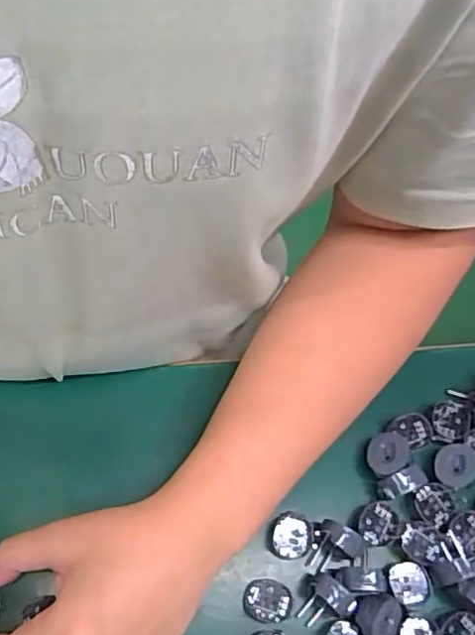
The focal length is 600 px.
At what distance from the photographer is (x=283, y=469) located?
33.3 centimetres

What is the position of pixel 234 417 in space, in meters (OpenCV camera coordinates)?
(-0.003, 0.059, 0.340)

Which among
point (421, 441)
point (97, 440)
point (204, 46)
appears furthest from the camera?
point (421, 441)

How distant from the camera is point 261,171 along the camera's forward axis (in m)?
0.262

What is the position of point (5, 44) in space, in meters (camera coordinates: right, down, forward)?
(-0.075, -0.083, 0.203)

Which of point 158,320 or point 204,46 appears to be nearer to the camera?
point 204,46

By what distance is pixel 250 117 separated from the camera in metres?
0.242

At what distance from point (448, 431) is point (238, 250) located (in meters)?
0.208

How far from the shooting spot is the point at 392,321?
1.210ft

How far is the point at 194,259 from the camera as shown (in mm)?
299

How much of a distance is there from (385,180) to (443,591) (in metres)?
0.243

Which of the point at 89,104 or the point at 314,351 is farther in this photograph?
the point at 314,351

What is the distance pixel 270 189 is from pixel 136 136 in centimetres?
6.4

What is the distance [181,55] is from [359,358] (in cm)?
19.8

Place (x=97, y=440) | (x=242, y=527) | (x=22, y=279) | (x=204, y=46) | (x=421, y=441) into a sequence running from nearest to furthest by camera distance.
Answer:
1. (x=204, y=46)
2. (x=22, y=279)
3. (x=242, y=527)
4. (x=97, y=440)
5. (x=421, y=441)

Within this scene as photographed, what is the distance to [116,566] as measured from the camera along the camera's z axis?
0.957 ft

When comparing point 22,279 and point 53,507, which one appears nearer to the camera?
point 22,279

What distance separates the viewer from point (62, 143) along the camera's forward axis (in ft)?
0.775

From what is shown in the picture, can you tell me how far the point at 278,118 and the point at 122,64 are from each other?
0.062 m

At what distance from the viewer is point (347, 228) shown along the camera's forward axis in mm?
398

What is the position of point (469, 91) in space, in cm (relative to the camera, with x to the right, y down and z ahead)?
(9.5, -9.0, 29.4)

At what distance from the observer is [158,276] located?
30.5cm

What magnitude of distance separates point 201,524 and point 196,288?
0.418 feet
